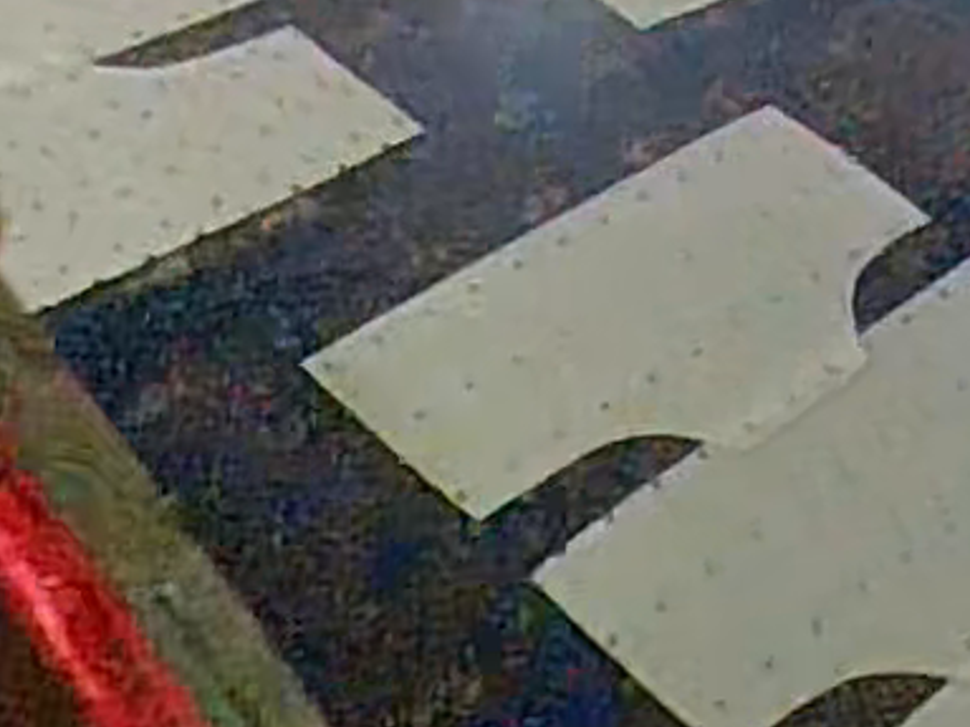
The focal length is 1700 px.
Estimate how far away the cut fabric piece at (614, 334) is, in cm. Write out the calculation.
Edges: (408, 466), (900, 195)
Physical span ≈ 27.2 cm
Span in pixels = √((900 − 408)² + (466 − 195)²) = 562 px
Depth = focal length × physical span / span in pixels = 1700 × 27.2 / 562 = 82.3 cm
